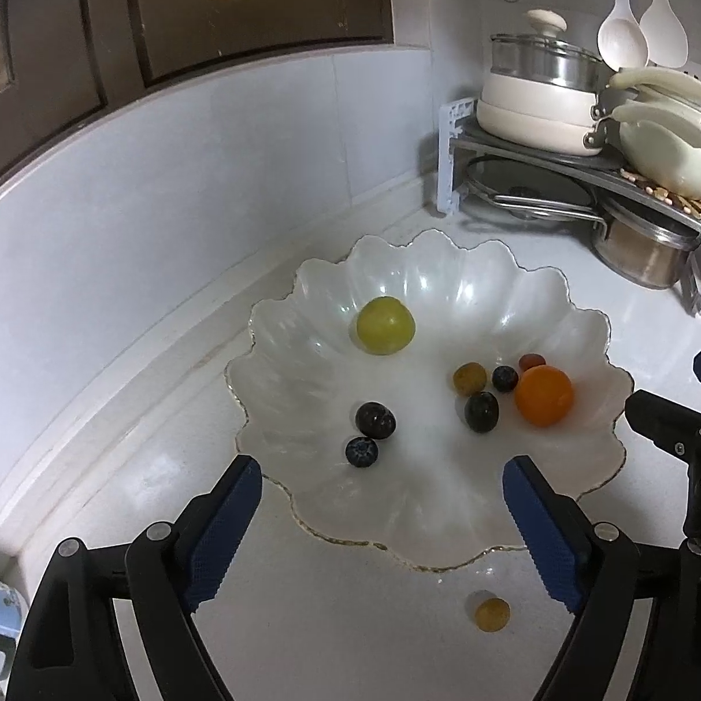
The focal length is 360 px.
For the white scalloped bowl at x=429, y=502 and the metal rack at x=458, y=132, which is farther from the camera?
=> metal rack
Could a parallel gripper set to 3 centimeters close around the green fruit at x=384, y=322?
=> No
